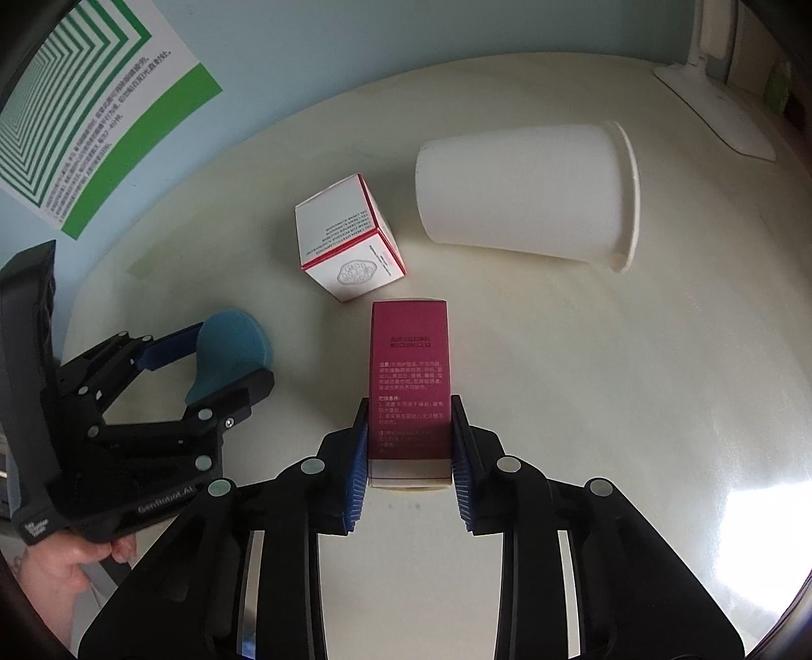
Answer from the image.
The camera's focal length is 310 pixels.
If a torch held at the camera lights two identical objects, which ends up lit more weakly, the sponge or the white paper cup?
[A] the white paper cup
[B] the sponge
=> B
If this photo were flipped top-to-bottom, would the white paper cup appear to the left or right of the sponge?
[A] right
[B] left
=> A
If a bug swapped left and right in a detector, which object would it wrongly call the left one, the sponge or the white paper cup?
[A] the white paper cup
[B] the sponge
=> A
